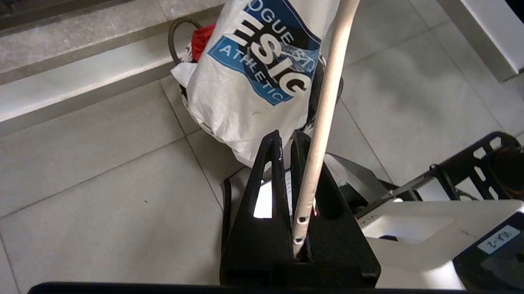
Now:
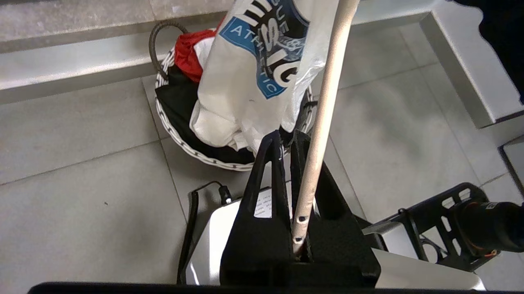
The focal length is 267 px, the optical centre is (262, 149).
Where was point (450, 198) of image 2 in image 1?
[481, 148]
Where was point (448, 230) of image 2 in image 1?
[483, 179]
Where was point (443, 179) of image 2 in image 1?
[469, 138]
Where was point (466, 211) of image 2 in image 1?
[499, 159]
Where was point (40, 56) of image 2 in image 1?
[69, 72]
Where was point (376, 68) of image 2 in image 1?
[385, 37]
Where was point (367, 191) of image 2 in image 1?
[393, 160]
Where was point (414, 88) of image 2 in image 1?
[428, 51]
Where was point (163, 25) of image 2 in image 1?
[178, 22]
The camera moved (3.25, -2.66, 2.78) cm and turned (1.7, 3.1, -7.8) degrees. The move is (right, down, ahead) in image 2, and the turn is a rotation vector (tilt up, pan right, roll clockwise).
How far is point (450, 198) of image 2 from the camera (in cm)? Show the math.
Same point in image 1: (481, 148)
Lens distortion: small
With the camera's turn undone = (481, 148) rotated by (-1.7, -3.1, 7.8) degrees = (456, 183)
Parallax in y = 183 - 198 = -15 px
Pixels from centre = 183 - 149 = 34 px
Depth = (focal length · move down - pixels from centre · move ahead) / parallax = (267 · (-2.66) - 34 · 2.78) / (-15) = (-710.22 - 94.52) / (-15) = -804.74 / (-15) = 53.6 cm
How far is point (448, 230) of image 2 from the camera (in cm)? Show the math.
Same point in image 1: (483, 179)
Lens distortion: small
With the camera's turn undone = (483, 179) rotated by (-1.7, -3.1, 7.8) degrees = (454, 213)
Parallax in y = 213 - 230 = -17 px
Pixels from centre = 213 - 149 = 64 px
Depth = (focal length · move down - pixels from centre · move ahead) / parallax = (267 · (-2.66) - 64 · 2.78) / (-17) = (-710.22 - 177.92) / (-17) = -888.14 / (-17) = 52.2 cm
